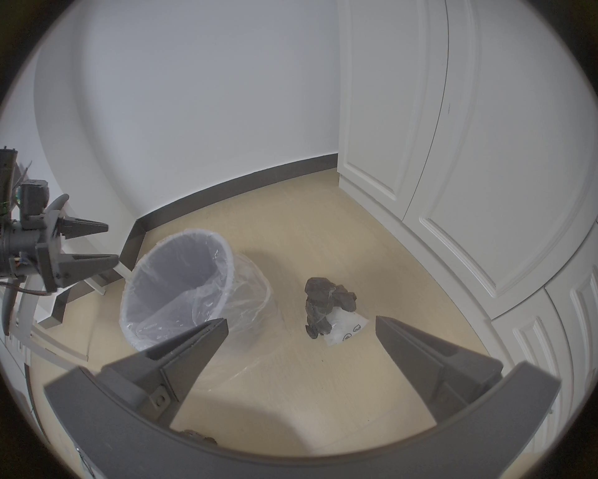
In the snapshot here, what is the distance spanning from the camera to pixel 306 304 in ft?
1.06

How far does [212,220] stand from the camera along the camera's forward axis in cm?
69.0

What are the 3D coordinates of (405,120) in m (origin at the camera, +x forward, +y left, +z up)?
(0.312, -0.279, 0.312)

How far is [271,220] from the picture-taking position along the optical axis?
655 mm

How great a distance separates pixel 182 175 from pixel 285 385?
87.8 centimetres

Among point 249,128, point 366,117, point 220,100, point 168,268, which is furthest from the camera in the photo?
point 249,128

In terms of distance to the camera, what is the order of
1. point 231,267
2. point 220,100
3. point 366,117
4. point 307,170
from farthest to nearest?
point 307,170 > point 220,100 > point 366,117 > point 231,267

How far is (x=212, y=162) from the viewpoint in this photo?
0.65 meters

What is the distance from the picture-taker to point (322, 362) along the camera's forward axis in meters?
0.32

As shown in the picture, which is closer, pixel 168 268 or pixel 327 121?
pixel 168 268

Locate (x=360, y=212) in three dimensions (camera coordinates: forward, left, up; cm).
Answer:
(65.3, -25.9, 11.4)

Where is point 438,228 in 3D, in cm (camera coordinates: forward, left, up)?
(35.3, -37.8, 3.0)

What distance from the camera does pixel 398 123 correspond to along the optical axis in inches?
13.29

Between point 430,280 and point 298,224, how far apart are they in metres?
0.51

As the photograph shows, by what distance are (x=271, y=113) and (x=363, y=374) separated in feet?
3.19

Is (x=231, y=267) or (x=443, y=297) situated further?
(x=443, y=297)

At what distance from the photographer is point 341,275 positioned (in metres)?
0.47

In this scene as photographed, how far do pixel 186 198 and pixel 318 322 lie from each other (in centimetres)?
81.4

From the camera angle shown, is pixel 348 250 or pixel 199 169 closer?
pixel 348 250

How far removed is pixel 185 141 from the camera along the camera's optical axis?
533 millimetres

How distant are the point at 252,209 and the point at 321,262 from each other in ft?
1.36

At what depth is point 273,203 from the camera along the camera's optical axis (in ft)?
2.42

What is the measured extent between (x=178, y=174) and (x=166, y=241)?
0.54 meters
